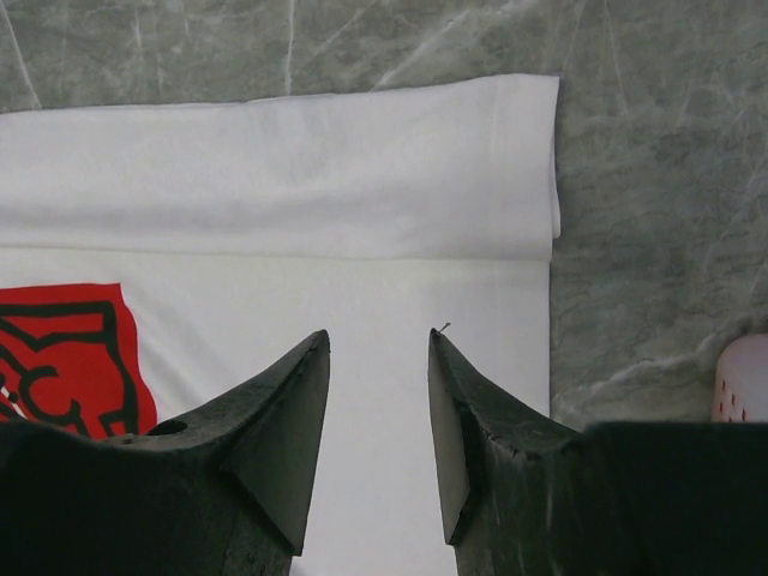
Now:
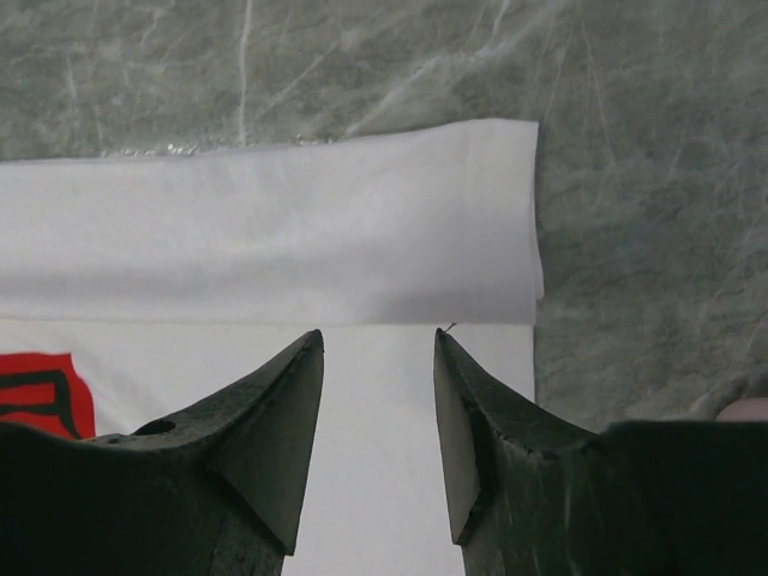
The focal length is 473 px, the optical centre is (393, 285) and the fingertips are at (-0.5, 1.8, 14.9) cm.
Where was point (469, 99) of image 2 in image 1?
[495, 49]
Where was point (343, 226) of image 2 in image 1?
[378, 169]
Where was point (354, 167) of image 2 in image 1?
[389, 116]
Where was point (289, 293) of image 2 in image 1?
[326, 231]
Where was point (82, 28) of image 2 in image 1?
out of view
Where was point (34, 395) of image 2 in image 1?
[83, 324]
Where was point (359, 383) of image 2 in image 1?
[386, 316]
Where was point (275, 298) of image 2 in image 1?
[313, 234]
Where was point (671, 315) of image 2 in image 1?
[679, 255]
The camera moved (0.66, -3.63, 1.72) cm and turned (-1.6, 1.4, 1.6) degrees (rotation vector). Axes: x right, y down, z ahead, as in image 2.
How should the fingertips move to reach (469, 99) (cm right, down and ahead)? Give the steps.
Match in image 1: (495, 49)
Lens distortion: small
With the camera's turn undone = (495, 49) rotated by (1.6, -1.4, -1.6) degrees = (477, 31)
Disparity in y = 31 − 99 = -68 px
Pixels from centre = 31 − 285 = -254 px
Depth = (focal length × move down − pixels from centre × move ahead) ÷ disparity = (473 × (-3.63) − (-254) × 1.72) ÷ (-68) = (-1716.99 − (-436.88)) ÷ (-68) = -1280.11 ÷ (-68) = 18.8 cm
Right of the camera = (x − centre x) × depth ÷ focal length = (469 − 393) × 18.8 ÷ 473 = 3.0 cm
Down from the camera = (y − centre y) × depth ÷ focal length = (99 − 285) × 18.8 ÷ 473 = -7.4 cm
From the fingertips = (right, down, depth) − fingertips = (3.0, -7.4, 18.8) − (-0.5, 1.8, 14.9) = (3.5, -9.2, 3.9) cm
Is that point where the fingertips would close? no
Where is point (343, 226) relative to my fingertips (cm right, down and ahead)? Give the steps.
Match in image 1: (378, 169)
Lens distortion: small
With the camera's turn undone = (378, 169) rotated by (1.6, -1.4, -1.6) degrees = (363, 155)
Disparity in y = 155 − 226 = -71 px
Pixels from centre = 155 − 285 = -130 px
Depth = (focal length × move down − pixels from centre × move ahead) ÷ disparity = (473 × (-3.63) − (-130) × 1.72) ÷ (-71) = (-1716.99 − (-223.6)) ÷ (-71) = -1493.39 ÷ (-71) = 21.0 cm
Right of the camera = (x − centre x) × depth ÷ focal length = (343 − 393) × 21.0 ÷ 473 = -2.2 cm
Down from the camera = (y − centre y) × depth ÷ focal length = (226 − 285) × 21.0 ÷ 473 = -2.6 cm
From the fingertips = (right, down, depth) − fingertips = (-2.2, -2.6, 21.0) − (-0.5, 1.8, 14.9) = (-1.7, -4.4, 6.1) cm
Is that point where the fingertips would close? no
